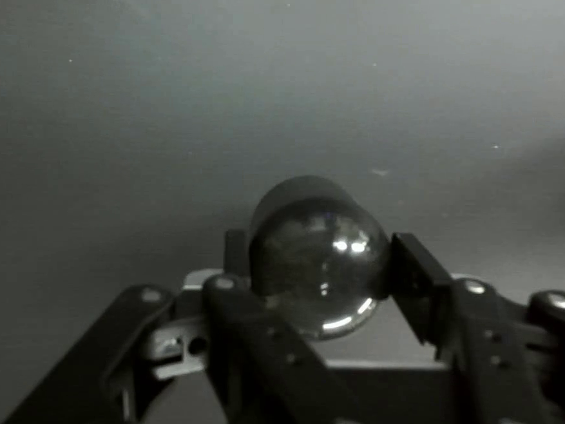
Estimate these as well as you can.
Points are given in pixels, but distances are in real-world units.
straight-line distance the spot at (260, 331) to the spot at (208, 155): 177 mm
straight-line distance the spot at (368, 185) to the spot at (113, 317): 194 mm
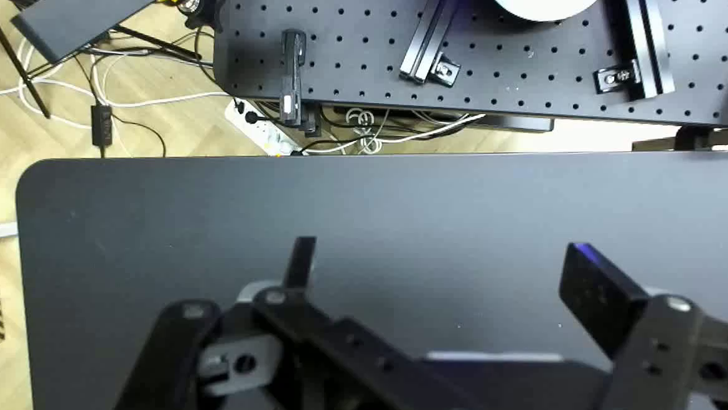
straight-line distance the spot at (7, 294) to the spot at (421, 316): 1474 mm
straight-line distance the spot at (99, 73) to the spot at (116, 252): 993 mm
